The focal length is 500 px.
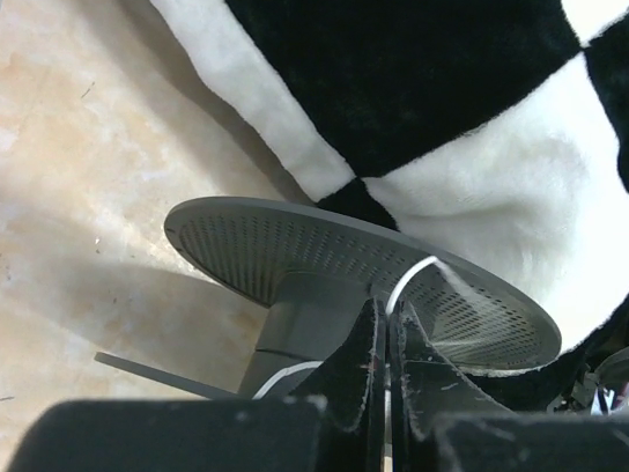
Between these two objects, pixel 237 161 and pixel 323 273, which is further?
pixel 237 161

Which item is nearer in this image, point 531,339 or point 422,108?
point 531,339

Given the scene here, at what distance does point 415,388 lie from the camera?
79mm

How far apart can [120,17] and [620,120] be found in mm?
300

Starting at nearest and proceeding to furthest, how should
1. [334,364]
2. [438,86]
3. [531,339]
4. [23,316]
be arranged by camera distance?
[334,364] → [531,339] → [438,86] → [23,316]

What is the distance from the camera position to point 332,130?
273 mm

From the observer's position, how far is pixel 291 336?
0.217 metres

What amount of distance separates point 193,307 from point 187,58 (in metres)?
0.160

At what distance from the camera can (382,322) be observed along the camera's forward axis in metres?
0.118

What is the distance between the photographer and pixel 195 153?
13.08 inches

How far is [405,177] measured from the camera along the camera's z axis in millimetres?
266

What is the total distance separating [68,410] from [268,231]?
0.525 feet

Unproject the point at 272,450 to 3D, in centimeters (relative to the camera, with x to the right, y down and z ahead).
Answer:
(-0.3, 1.3, 3.2)

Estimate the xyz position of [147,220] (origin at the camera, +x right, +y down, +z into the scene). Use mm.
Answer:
(-97, -9, 313)

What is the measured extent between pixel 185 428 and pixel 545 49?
0.826 feet

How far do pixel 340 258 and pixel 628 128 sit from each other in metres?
0.191

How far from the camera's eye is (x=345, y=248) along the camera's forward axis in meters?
0.186

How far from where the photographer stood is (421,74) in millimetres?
235

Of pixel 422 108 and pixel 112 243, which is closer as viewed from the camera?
pixel 422 108

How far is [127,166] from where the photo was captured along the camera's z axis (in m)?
0.312

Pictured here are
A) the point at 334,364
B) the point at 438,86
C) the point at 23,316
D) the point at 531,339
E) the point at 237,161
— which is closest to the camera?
the point at 334,364

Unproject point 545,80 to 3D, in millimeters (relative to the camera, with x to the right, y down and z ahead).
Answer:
(113, -77, 232)

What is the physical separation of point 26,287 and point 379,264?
194 mm
